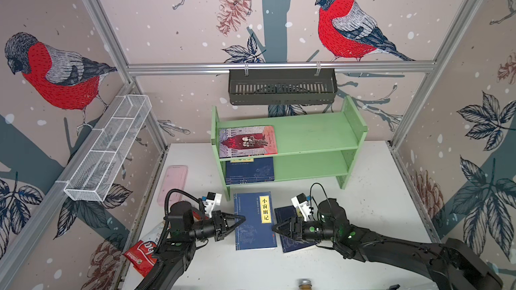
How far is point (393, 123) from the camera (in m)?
1.19
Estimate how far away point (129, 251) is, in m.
0.85
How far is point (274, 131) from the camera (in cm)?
88.1
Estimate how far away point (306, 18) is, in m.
0.85
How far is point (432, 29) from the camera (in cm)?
85.4
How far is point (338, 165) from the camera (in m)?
0.97
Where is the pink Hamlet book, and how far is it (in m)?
(235, 141), 0.842 m
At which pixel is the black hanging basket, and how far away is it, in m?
(266, 86), 1.076 m
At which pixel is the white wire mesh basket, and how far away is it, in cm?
(105, 153), 77.6 cm
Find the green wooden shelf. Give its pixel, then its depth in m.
(317, 145), 0.861 m
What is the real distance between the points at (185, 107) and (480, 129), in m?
1.10
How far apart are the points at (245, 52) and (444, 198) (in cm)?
94.0
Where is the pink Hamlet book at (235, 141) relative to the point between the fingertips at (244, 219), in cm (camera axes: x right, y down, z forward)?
-3.7, -25.6, 7.0
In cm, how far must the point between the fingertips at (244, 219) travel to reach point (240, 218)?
1.6
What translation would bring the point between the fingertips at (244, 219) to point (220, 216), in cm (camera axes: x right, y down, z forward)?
-6.7, -2.3, -5.2
